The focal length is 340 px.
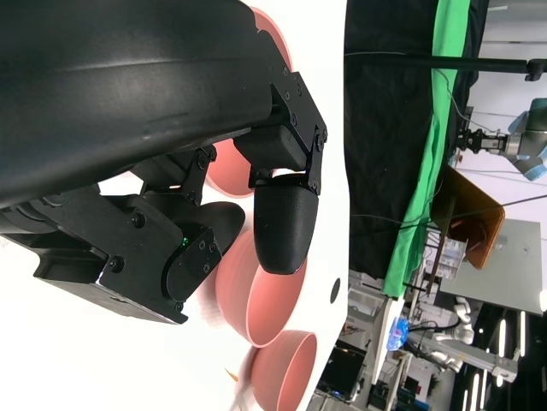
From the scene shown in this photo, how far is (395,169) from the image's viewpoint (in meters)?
0.894

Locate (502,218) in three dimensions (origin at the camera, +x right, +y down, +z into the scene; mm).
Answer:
(690, 40, 1030)

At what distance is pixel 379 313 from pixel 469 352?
1.825 metres

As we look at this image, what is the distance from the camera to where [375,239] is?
106.5 cm

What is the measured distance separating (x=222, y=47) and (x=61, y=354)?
0.206 meters

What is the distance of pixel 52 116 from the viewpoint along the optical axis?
54 millimetres

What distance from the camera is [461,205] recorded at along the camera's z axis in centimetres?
115.3

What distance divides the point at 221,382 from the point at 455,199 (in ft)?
3.427

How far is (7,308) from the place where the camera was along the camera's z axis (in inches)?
6.50

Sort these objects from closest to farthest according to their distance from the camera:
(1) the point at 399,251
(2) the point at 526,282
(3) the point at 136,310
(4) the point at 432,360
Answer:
(3) the point at 136,310 < (1) the point at 399,251 < (2) the point at 526,282 < (4) the point at 432,360

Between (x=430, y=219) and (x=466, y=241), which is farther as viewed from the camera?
(x=430, y=219)

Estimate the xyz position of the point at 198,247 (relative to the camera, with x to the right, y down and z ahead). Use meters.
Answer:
(-0.026, 0.014, 0.109)

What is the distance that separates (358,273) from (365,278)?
3.0 cm

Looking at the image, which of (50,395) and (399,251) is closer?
(50,395)

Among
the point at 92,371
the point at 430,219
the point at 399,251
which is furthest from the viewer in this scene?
the point at 430,219

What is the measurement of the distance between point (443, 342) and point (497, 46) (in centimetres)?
217.2

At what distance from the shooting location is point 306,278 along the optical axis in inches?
21.96

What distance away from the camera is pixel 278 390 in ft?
1.267

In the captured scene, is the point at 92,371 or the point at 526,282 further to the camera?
the point at 526,282

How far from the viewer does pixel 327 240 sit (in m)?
0.615

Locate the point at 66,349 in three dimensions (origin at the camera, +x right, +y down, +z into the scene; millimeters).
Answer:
(-127, 86, 200)

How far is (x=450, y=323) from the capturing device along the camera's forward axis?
3155 mm

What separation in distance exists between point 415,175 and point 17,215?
0.920 meters
